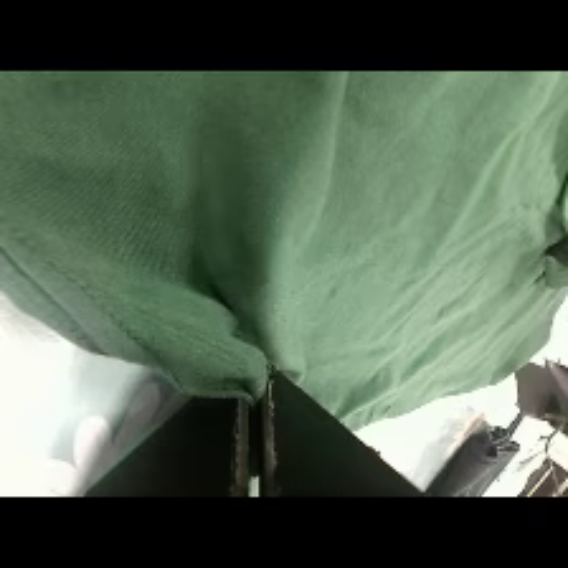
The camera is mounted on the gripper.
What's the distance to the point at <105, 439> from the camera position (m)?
It's roughly 0.20 metres from the lens.
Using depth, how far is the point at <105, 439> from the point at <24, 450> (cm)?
It's about 3 centimetres.
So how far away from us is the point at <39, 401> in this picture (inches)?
7 inches.
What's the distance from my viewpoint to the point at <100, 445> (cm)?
Its depth is about 20 centimetres.
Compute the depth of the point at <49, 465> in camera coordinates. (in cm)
19 centimetres.
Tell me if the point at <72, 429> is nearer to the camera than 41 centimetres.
Yep.
